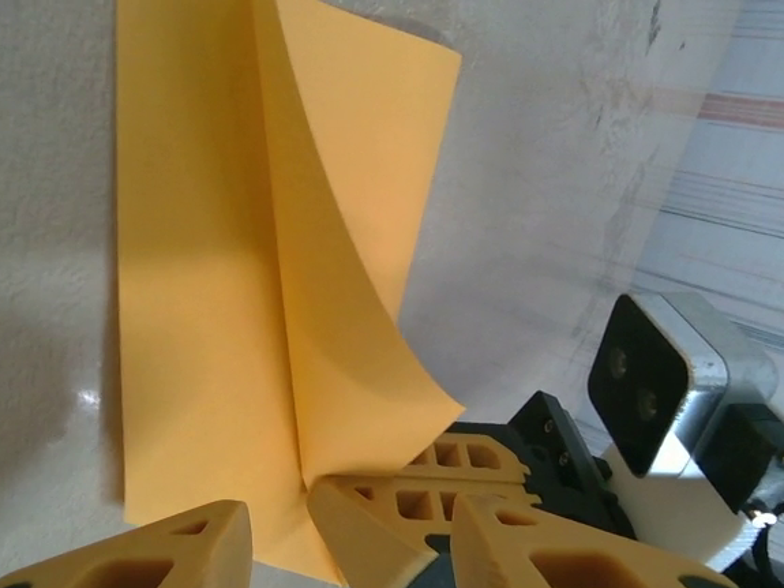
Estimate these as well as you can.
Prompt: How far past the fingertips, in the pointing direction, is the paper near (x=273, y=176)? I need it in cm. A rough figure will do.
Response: 3 cm from the fingertips.

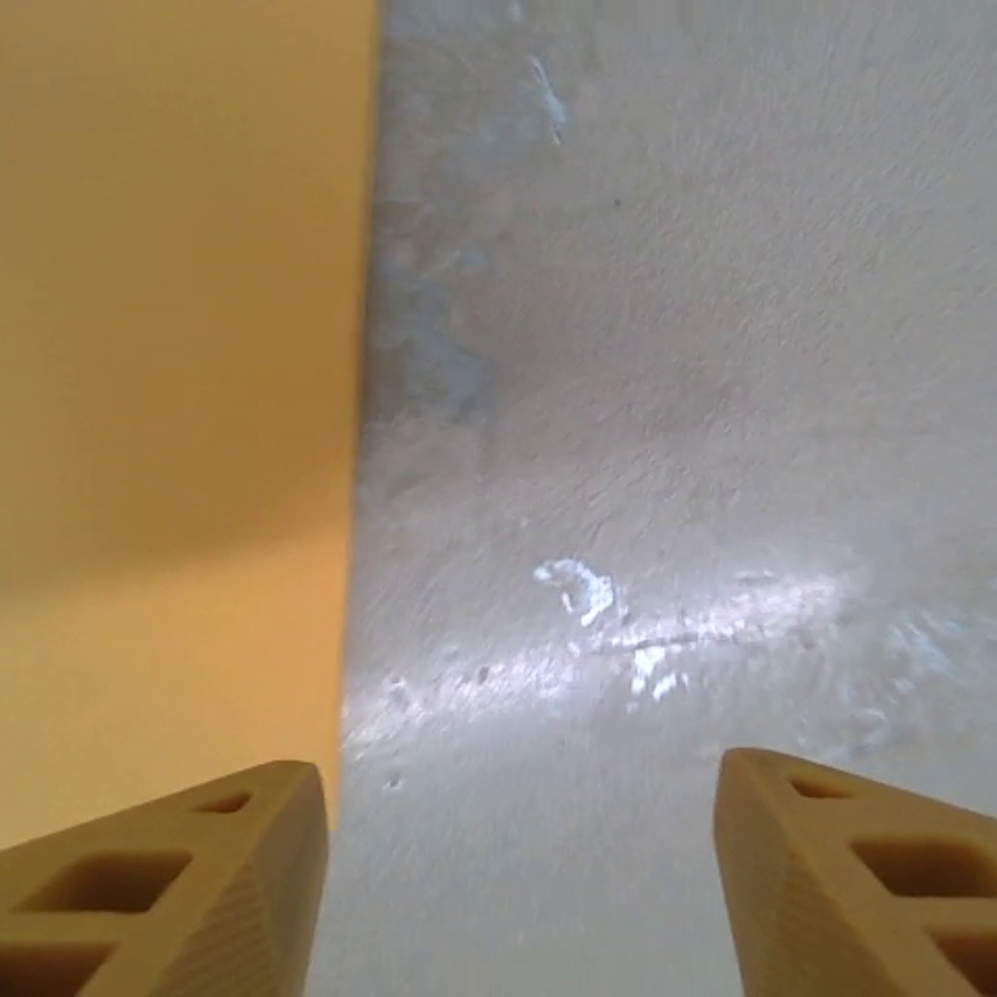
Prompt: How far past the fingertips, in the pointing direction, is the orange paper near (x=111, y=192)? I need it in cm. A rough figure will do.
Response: 5 cm from the fingertips.

